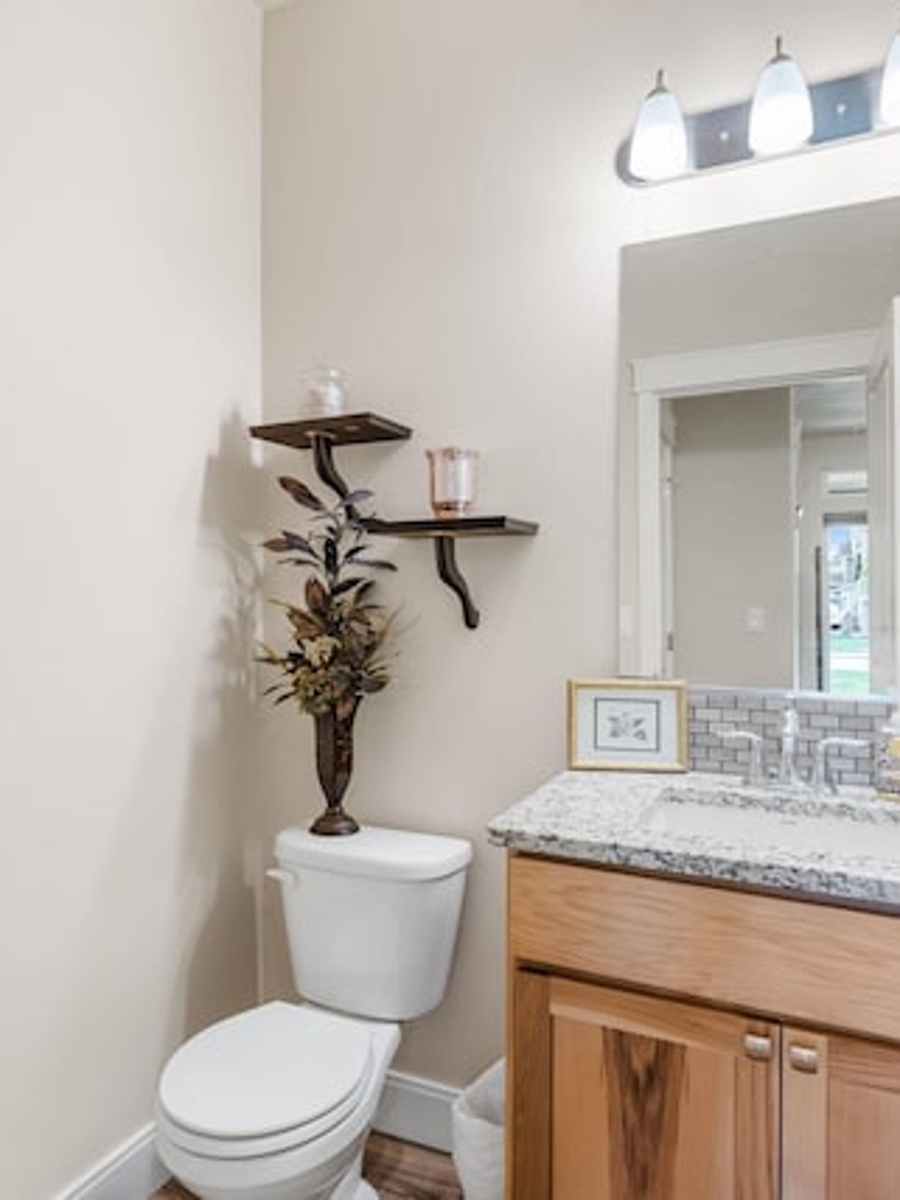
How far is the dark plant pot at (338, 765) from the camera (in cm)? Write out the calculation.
Edges: (331, 709), (334, 837)
Real size ≈ 29.6 cm
Size in pixels = √((334 − 331)² + (837 − 709)²) = 128 px
Focal length ≈ 840 px
Depth = focal length × real size ÷ size in pixels = 840 × 29.6 ÷ 128 = 194.2 cm
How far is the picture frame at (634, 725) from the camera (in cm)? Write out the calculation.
Edges: (567, 725), (688, 725)
Real size ≈ 25.5 cm
Size in pixels = 688 − 567 = 121 px
Depth = focal length × real size ÷ size in pixels = 840 × 25.5 ÷ 121 = 177.0 cm
